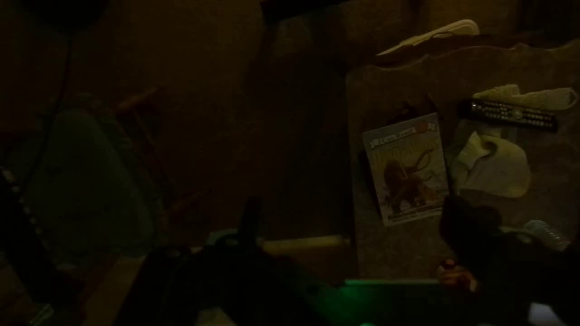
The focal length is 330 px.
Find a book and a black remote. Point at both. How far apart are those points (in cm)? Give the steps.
Book: pixel (403, 147), depth ≈ 69.4 cm
Black remote: pixel (486, 111), depth ≈ 66.3 cm
Difference across the image ≈ 16.9 cm
Depth difference = 69.4 - 66.3 = 3.1 cm
Total distance = √(difference across the image² + depth difference²) = √(16.9² + 3.1²) = 17.2 cm
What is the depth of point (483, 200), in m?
0.79
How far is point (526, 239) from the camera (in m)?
0.12
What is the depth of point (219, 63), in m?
1.23
